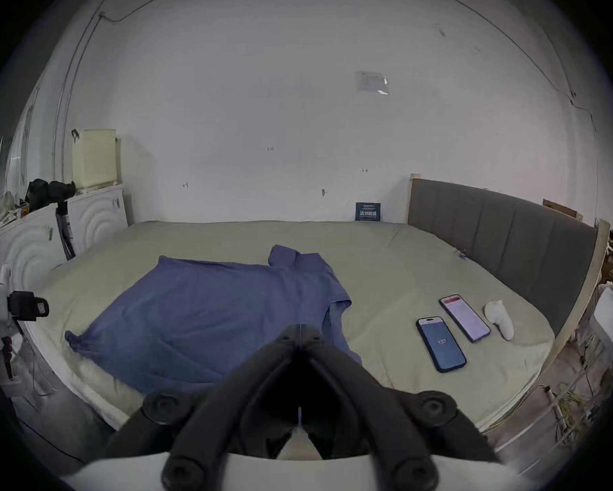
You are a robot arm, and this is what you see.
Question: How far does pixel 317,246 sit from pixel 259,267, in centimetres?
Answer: It's about 30.1 centimetres.

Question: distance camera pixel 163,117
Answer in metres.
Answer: Its depth is about 0.969 metres.

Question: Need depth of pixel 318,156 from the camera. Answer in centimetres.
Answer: Estimated at 114.3 centimetres.

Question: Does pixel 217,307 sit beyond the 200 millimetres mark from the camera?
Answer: yes

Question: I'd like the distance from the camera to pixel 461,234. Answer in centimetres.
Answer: Approximately 65.8 centimetres.

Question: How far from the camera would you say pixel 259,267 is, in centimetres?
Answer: It's about 58.6 centimetres away.

